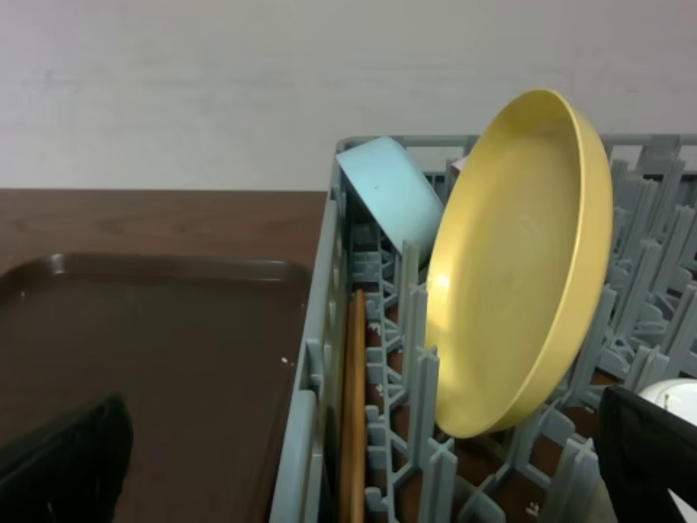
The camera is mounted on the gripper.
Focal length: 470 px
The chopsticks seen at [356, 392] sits 29cm from the camera.
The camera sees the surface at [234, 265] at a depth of 44cm.
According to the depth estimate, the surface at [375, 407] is 28cm from the camera.
